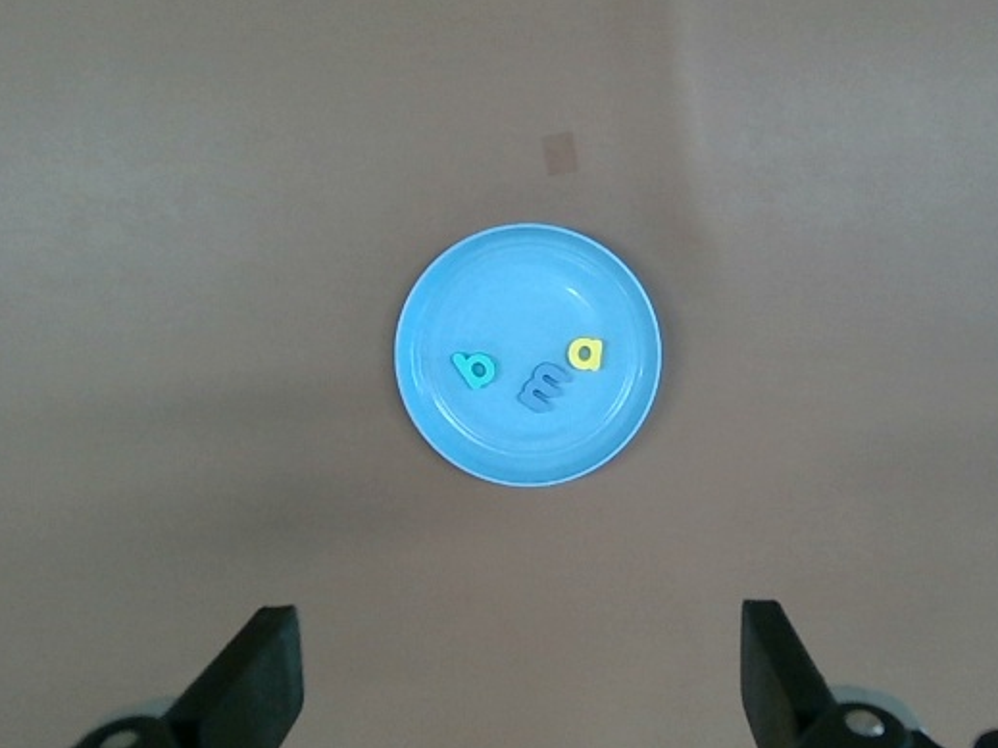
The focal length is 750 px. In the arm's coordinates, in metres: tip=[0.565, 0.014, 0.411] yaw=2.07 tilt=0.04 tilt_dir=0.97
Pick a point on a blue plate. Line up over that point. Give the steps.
Blue plate: at (529, 331)
Spot straight below the gripper: (549, 352)
Error right in the picture ≈ -0.015 m
Error up in the picture ≈ 0.016 m
Picture right, in the arm's axes = (cos(yaw), sin(yaw)) = (cos(2.07), sin(2.07)) = (-0.479, 0.878)
Picture up, in the arm's axes = (-sin(yaw), cos(yaw)) = (-0.878, -0.479)
Move = error right · picture right + error up · picture up = -0.015 · (-0.479, 0.878) + 0.016 · (-0.878, -0.479) = (-0.007, -0.021) m
Target = tip + move = (0.565, 0.014) + (-0.007, -0.021) = (0.558, -0.007) m
Length of the move = √((-0.007)² + (-0.021)²) = 0.022 m
Lined up to begin with (within 0.02 m)? 0.022 ≥ 0.02, so no
